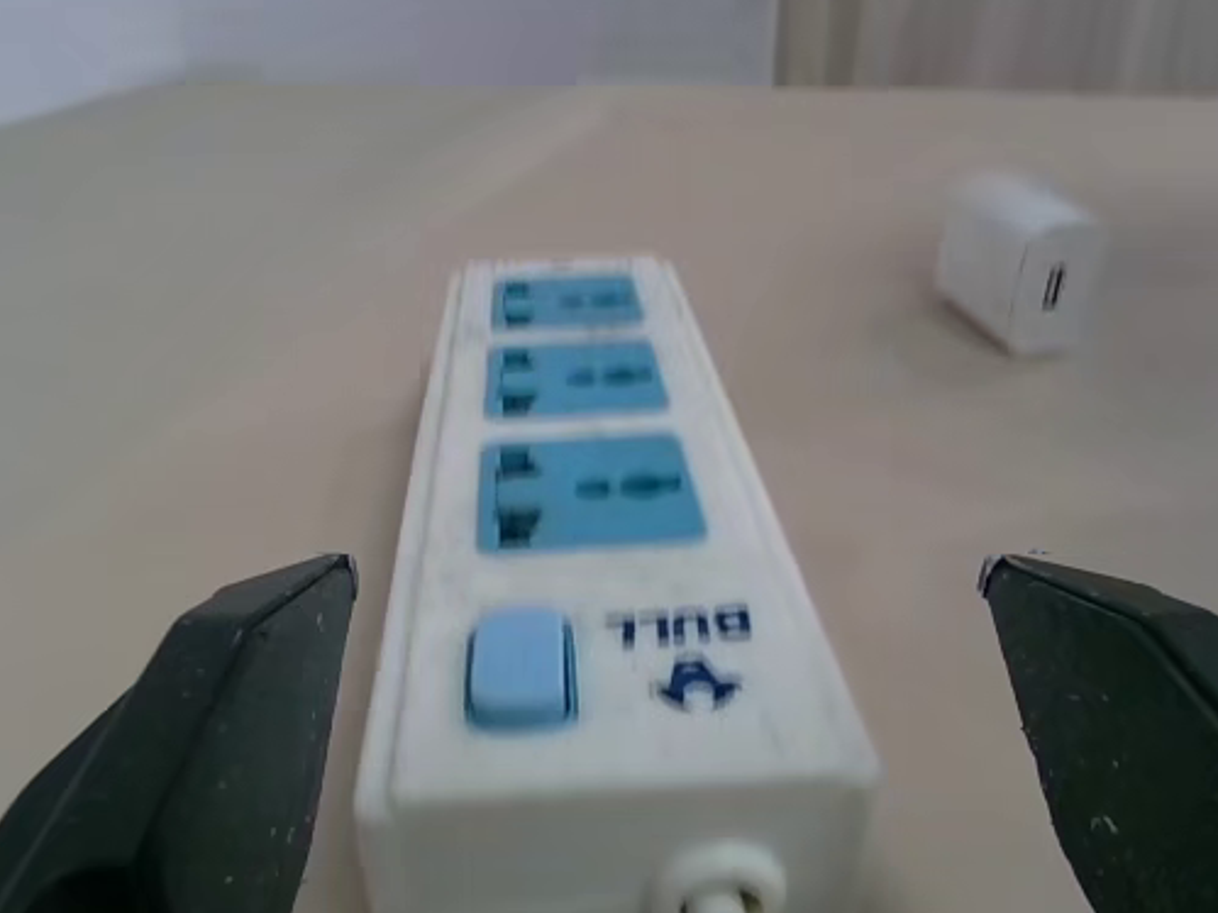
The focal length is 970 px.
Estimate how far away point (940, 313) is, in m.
0.284
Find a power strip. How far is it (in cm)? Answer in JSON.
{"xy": [616, 728], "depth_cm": 10.4}
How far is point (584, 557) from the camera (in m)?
0.132
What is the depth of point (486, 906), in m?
0.107
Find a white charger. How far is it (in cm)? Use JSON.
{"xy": [1023, 252], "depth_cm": 24.2}
